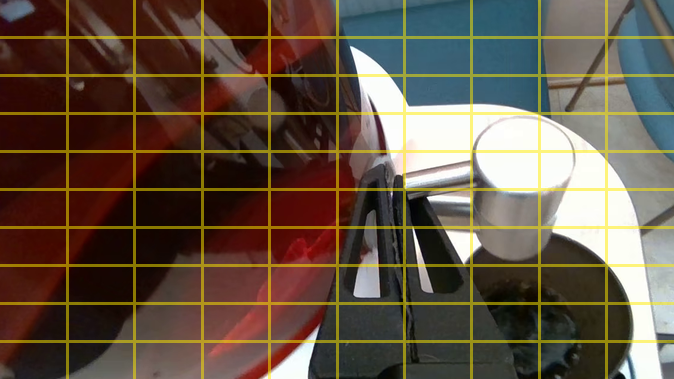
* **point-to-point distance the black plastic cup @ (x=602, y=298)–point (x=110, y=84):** 0.22 metres
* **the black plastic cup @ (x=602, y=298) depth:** 0.18 metres
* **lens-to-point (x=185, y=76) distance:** 0.09 metres
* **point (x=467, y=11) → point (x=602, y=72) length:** 0.53 metres
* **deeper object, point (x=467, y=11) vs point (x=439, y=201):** point (x=467, y=11)
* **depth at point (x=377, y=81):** 0.18 metres
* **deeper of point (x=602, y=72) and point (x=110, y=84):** point (x=602, y=72)
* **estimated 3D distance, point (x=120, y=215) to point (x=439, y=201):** 0.08 metres
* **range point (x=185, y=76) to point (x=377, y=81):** 0.11 metres
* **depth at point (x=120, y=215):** 0.09 metres
